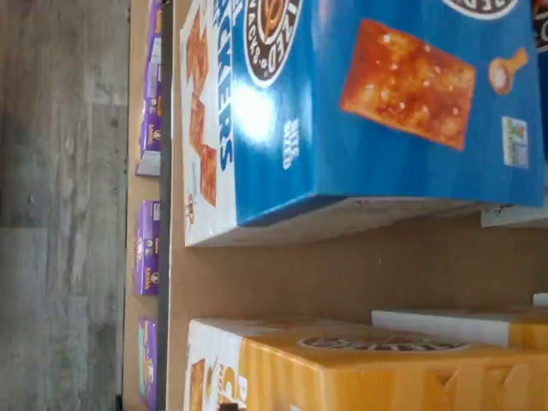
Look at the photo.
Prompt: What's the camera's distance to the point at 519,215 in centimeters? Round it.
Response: 36

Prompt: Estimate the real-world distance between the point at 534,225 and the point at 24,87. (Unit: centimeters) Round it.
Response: 93

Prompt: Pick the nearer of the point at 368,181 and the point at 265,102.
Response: point at 368,181

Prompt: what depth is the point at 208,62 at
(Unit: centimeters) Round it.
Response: 24

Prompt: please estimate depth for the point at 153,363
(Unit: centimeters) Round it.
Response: 73

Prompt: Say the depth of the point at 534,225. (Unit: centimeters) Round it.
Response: 39

